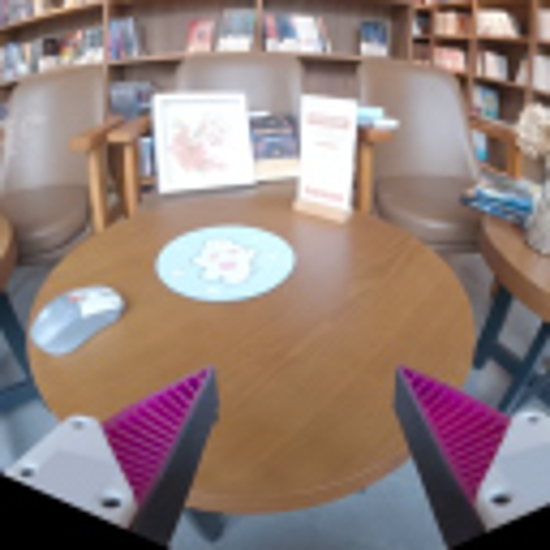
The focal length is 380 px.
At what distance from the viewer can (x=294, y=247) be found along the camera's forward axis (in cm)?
57.5

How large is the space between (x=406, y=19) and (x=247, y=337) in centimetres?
215.2

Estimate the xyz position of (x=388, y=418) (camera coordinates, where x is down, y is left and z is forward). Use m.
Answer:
(0.132, -0.099, 0.312)

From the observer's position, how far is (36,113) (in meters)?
1.054

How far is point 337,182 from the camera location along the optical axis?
637mm

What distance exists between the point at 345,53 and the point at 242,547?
2.417m

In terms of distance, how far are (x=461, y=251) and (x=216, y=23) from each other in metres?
1.899

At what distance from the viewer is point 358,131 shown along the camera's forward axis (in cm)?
88.4

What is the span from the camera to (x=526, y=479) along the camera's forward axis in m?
0.065

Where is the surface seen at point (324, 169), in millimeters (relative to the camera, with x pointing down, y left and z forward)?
(-184, -86, 638)

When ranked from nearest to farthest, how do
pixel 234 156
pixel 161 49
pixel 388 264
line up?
pixel 388 264
pixel 234 156
pixel 161 49

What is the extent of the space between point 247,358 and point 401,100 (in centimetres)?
115.3

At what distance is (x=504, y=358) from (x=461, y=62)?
3.015 meters

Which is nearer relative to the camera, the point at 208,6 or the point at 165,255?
the point at 165,255

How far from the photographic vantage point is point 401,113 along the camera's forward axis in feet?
3.864

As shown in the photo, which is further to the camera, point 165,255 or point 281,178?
point 281,178

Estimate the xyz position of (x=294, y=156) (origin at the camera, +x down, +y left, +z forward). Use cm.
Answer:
(-36.1, -5.6, 111.6)

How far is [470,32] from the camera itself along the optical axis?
239.3 centimetres

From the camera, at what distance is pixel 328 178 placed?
0.643 m

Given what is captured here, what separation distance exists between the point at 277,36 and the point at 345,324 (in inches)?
72.27

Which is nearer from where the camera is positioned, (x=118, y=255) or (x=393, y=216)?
(x=118, y=255)

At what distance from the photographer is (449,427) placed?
103 millimetres

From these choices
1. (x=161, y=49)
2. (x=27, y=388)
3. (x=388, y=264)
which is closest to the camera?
(x=388, y=264)
